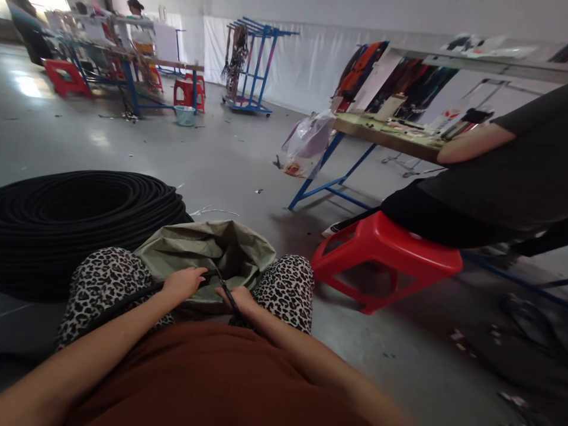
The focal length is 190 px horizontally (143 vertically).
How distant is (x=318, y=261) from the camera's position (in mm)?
945

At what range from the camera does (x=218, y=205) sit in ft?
4.119

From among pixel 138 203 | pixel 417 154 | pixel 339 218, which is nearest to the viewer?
pixel 138 203

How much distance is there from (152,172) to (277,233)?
1.197 metres

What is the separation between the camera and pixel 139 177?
0.795 meters

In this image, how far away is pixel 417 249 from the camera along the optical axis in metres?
0.731

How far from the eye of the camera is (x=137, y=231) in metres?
0.603

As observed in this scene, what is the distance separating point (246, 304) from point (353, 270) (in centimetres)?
100.1

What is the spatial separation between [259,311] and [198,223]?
19.11 inches

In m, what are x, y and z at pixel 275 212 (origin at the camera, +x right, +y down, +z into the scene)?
(-0.070, -0.003, 1.376)

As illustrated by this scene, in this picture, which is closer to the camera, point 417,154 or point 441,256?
point 441,256

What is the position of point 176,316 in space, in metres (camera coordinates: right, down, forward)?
(-0.390, 0.499, 0.623)

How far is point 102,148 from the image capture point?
1294mm

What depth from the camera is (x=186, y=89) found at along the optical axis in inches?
93.72

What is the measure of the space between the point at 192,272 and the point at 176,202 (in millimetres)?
559

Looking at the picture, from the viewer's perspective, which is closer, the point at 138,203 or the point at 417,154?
the point at 138,203

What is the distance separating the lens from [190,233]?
0.754 m

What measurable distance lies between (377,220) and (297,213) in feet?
2.268

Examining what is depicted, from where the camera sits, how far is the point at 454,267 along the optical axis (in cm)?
71.5

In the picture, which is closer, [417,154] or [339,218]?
[417,154]

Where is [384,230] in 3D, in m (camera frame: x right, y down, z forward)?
(0.359, 0.087, 0.776)

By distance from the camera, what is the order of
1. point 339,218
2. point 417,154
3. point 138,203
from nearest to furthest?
1. point 138,203
2. point 417,154
3. point 339,218

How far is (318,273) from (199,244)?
0.585 meters
